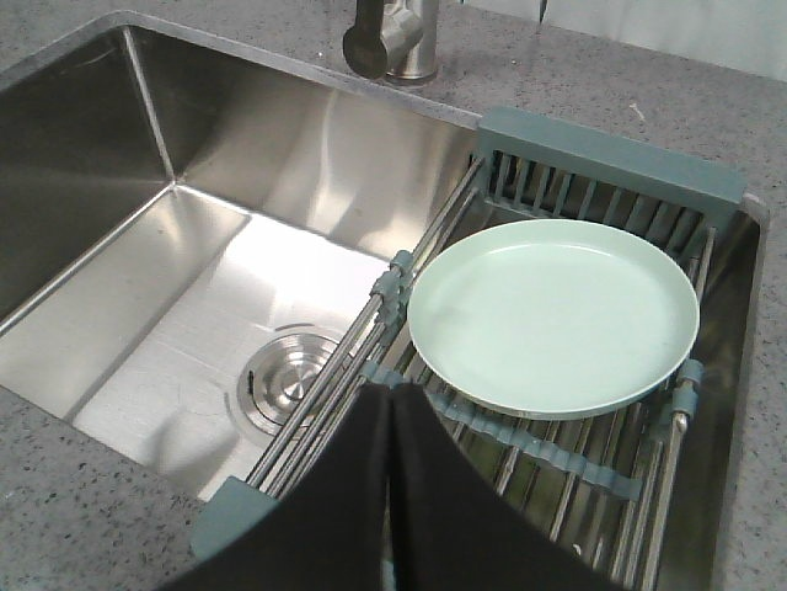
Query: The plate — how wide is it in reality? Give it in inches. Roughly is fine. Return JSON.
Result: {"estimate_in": 7}
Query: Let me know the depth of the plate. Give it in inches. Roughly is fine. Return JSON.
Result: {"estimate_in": 17}
